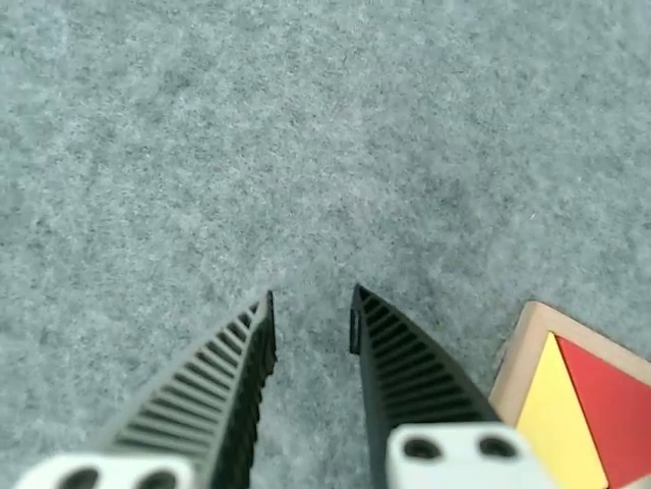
(1) Estimate the true distance between point (153, 313) and point (329, 280). In millimeters, please. No need to be exact. Just the number.
Solution: 70
(2) Please tell me the depth of point (260, 136) as seen from the camera. In millimeters, please. No need to be exact. Just the number.
Solution: 197
(3) Tell me how far into the scene point (199, 450) sits, measured from the camera. In millimeters, please. No need to be exact. Just the number.
Solution: 77
(4) Work out how far point (122, 59) is from point (260, 136). In millimeters, please. No need to be exact. Just the number.
Solution: 64
(5) please estimate depth for point (122, 59)
In millimeters, please. No need to be exact. Just the number.
Solution: 191
(6) Which is nearer to the camera, would you say: point (476, 78) or point (153, 313)?
Solution: point (153, 313)
